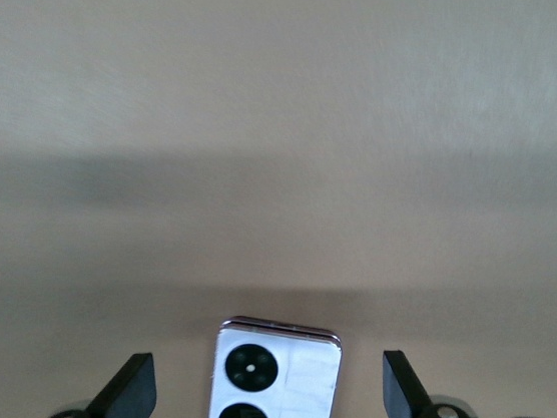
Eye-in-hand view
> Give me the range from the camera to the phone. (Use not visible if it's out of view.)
22.4 centimeters
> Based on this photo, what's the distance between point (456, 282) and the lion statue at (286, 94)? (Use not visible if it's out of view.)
not visible
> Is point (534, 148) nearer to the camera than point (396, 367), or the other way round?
Point (396, 367)
